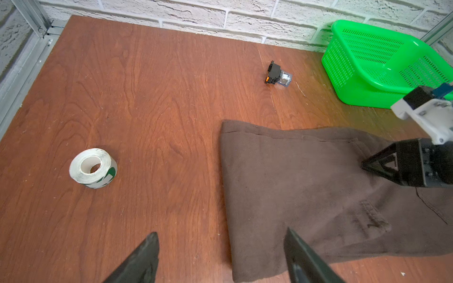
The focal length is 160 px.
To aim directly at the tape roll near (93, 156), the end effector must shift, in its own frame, down.
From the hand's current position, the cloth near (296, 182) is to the right.
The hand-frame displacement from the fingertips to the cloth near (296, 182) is 0.152 m to the right, 0.115 m down and 0.192 m forward.
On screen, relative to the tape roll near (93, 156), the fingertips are lower.
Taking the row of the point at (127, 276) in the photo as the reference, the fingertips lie above it.
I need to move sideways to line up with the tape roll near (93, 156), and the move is 0.200 m to the left.
